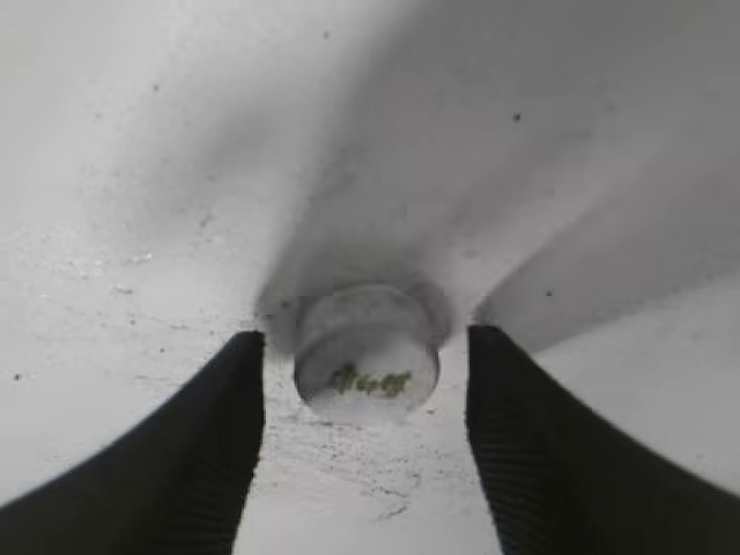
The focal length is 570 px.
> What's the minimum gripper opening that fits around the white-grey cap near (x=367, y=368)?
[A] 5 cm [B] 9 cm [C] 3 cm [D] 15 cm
[C]
